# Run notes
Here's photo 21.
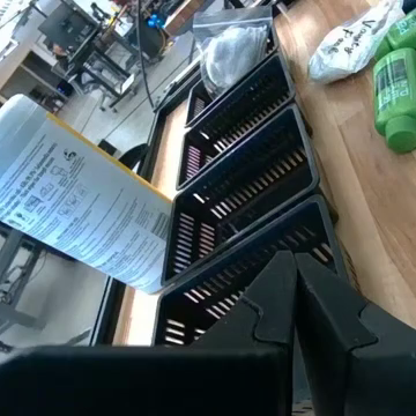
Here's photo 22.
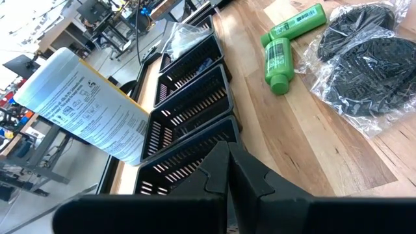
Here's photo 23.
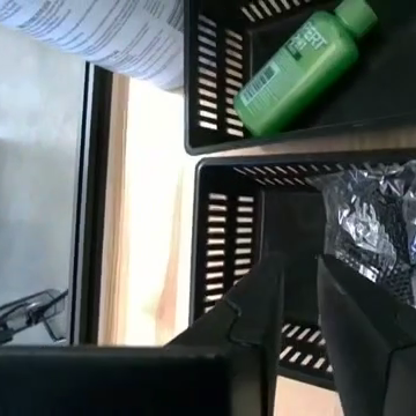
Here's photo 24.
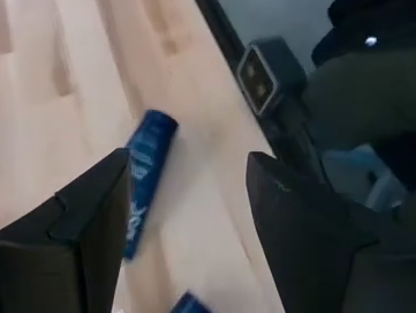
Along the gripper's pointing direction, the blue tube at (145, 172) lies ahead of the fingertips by 5 inches.
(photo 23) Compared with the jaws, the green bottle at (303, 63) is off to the right.
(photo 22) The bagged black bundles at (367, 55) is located 8 inches from the end effector's fingertips.
